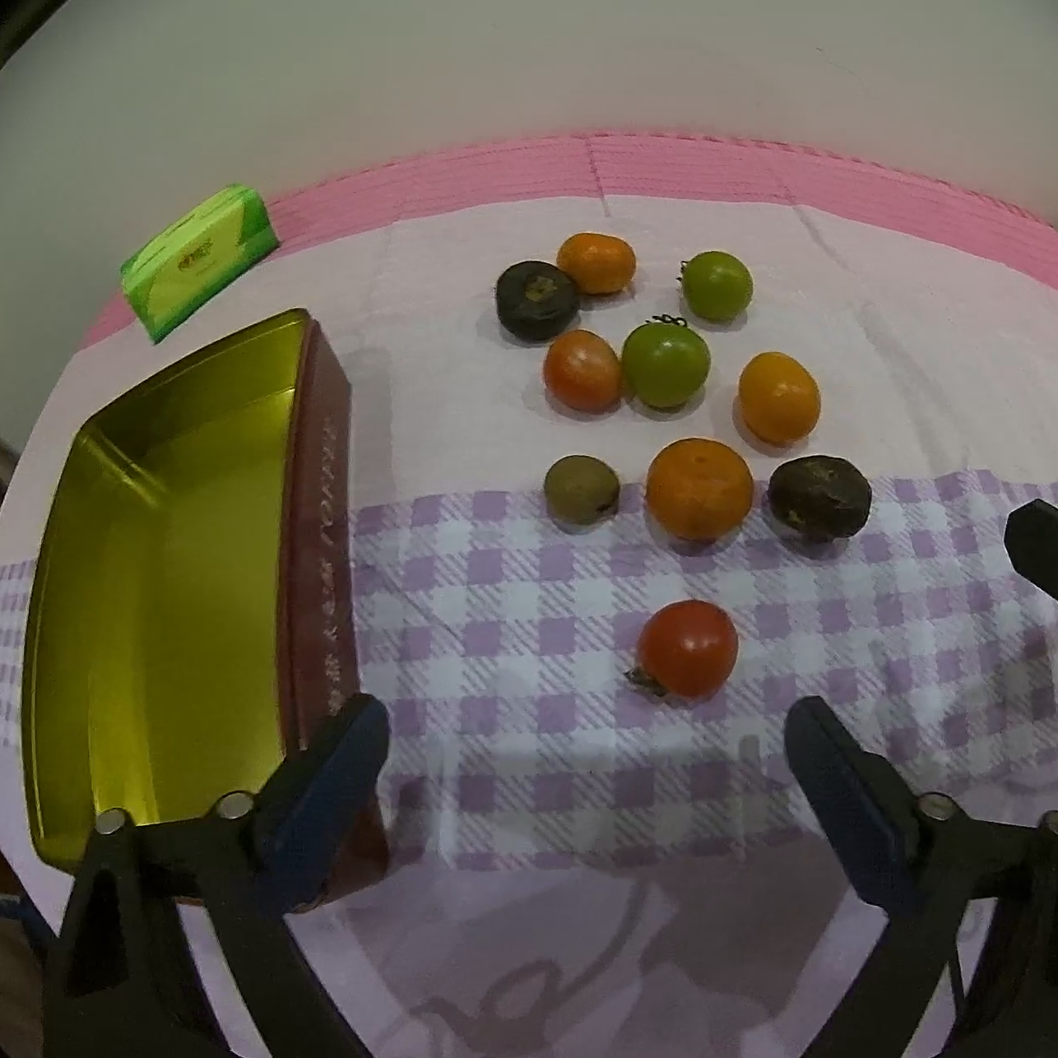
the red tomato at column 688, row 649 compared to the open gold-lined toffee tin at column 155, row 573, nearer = red tomato
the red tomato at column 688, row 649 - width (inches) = 1.2
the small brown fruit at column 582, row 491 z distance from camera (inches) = 6.8
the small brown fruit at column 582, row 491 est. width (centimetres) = 2.7
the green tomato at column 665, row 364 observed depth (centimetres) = 18.7
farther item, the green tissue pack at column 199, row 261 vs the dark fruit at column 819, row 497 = green tissue pack
